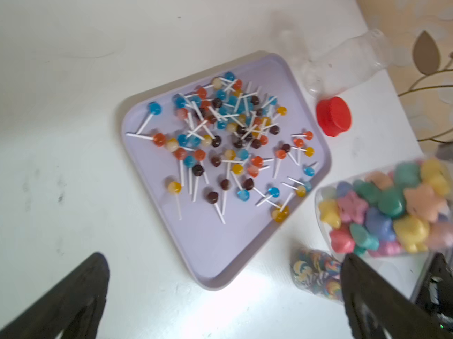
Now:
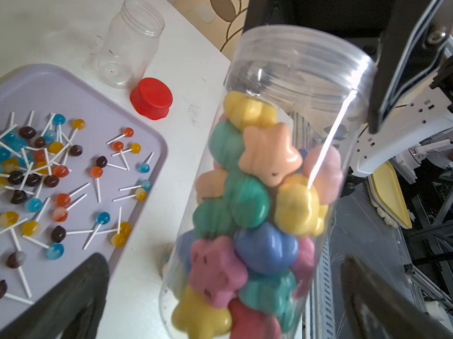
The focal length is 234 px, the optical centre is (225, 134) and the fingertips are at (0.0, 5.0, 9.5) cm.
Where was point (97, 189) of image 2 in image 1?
[276, 167]
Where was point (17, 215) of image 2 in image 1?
[234, 155]
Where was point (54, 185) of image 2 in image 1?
[256, 147]
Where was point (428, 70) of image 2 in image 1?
out of view
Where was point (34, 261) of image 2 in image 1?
[231, 193]
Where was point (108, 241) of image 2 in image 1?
[270, 211]
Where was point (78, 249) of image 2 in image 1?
[253, 203]
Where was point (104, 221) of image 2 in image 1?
[275, 195]
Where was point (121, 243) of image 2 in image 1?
[279, 220]
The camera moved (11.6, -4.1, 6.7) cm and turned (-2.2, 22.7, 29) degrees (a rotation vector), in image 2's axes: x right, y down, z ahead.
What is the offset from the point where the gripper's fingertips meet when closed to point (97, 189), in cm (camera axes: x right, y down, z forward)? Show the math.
In image 1: (276, 167)
Lens distortion: small
Corrected for the turn = (276, 167) rotated by (2.2, -22.7, -29) degrees = (193, 152)
Parallax in x = 193 − 97 = 96 px
Pixels from centre = 193 − 225 = -32 px
Depth = (focal length × move right − pixels from centre × move ahead) ÷ parallax = (234 × 11.6 − (-32) × 6.7) ÷ 96 = (2714.4 − (-214.4)) ÷ 96 = 2928.8 ÷ 96 = 30.5 cm
Right of the camera ≈ -16.7 cm
Down from the camera ≈ 6.8 cm
From the fingertips = (right, down, depth) − fingertips = (-16.7, 6.8, 30.5) − (0.0, 5.0, 9.5) = (-16.7, 1.8, 21.0) cm
Would the fingertips close on that exact spot? no
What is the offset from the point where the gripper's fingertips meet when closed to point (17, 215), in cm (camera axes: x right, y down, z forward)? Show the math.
In image 1: (234, 155)
Lens distortion: small
Corrected for the turn = (234, 155) rotated by (2.2, -22.7, -29) degrees = (149, 164)
Parallax in x = 149 − 17 = 132 px
Pixels from centre = 149 − 225 = -76 px
Depth = (focal length × move right − pixels from centre × move ahead) ÷ parallax = (234 × 11.6 − (-76) × 6.7) ÷ 132 = (2714.4 − (-509.2)) ÷ 132 = 3223.6 ÷ 132 = 24.4 cm
Right of the camera ≈ -21.7 cm
Down from the camera ≈ 8.0 cm
From the fingertips = (right, down, depth) − fingertips = (-21.7, 8.0, 24.4) − (0.0, 5.0, 9.5) = (-21.7, 3.0, 14.9) cm
Would the fingertips close on that exact spot? no
